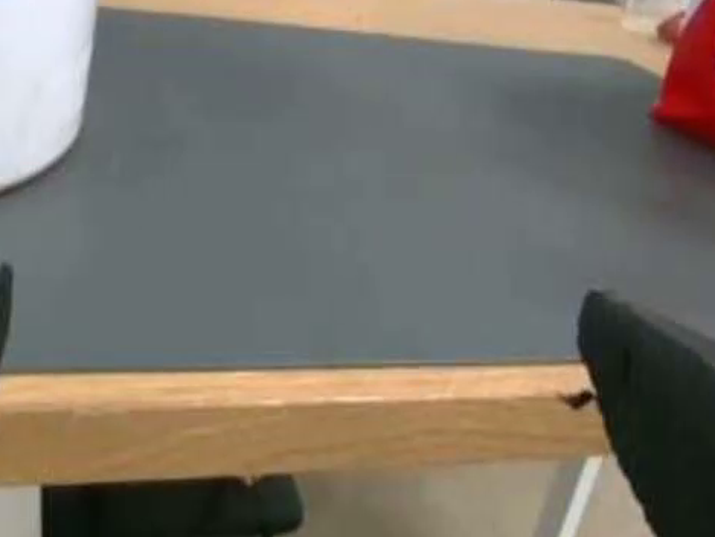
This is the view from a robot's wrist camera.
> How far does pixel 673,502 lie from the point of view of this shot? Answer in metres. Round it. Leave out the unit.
0.11
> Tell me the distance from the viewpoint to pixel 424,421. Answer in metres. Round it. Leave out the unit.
0.28
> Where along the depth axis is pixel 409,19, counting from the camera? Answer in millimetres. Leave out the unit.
730
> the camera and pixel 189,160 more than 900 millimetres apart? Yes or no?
No.
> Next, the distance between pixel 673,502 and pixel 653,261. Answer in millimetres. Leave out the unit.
295
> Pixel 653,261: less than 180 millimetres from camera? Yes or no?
No.
